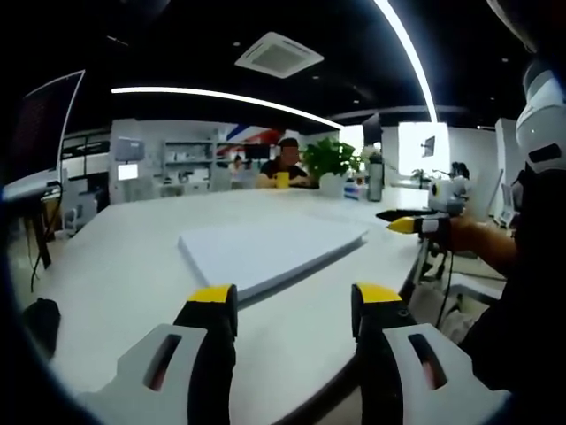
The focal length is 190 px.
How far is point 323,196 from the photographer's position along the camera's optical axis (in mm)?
1002

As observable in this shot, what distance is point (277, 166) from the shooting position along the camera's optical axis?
1.51 metres

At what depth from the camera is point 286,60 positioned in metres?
2.05

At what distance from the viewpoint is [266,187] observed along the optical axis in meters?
1.45

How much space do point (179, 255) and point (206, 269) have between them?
109 millimetres

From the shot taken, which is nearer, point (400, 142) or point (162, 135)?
point (162, 135)

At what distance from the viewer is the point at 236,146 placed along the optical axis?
5.32m

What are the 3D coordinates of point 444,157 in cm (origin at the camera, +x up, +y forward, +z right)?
(142.2, 381.3, 428.8)

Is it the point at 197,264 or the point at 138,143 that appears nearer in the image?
the point at 197,264

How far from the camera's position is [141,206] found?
2.255ft

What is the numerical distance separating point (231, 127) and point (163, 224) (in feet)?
18.18

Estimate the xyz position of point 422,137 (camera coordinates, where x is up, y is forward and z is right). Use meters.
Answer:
(2.097, 4.313, 3.905)

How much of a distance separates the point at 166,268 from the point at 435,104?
5515mm

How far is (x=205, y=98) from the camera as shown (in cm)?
386.7

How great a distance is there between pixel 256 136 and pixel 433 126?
560.1cm

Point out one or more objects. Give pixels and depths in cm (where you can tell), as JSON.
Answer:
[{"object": "yellow cup", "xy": [283, 180], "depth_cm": 135.8}, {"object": "white table", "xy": [115, 257]}, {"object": "potted plant", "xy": [329, 159], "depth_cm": 91.6}]

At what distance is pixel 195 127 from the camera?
14.924ft
